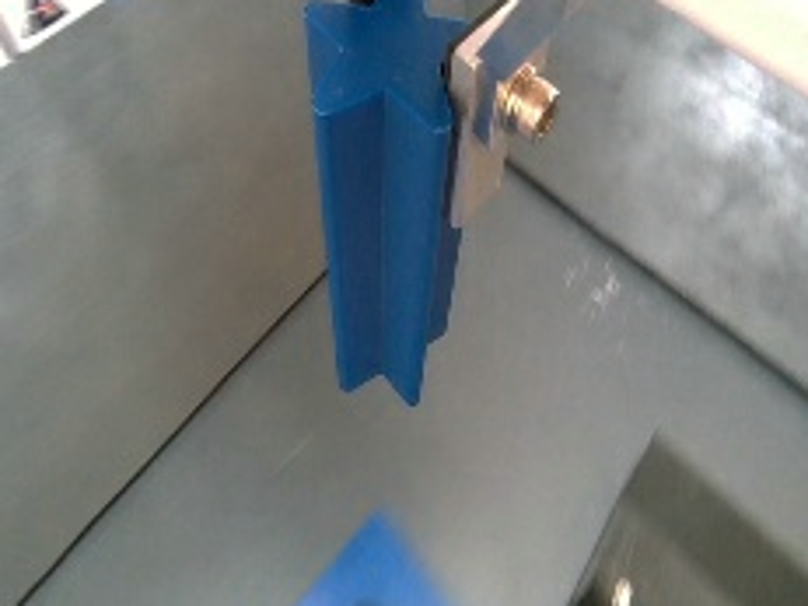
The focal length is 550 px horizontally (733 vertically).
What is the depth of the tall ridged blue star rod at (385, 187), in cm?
14.0
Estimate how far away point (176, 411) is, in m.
0.385
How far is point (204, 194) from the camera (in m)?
0.394
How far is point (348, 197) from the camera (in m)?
0.142
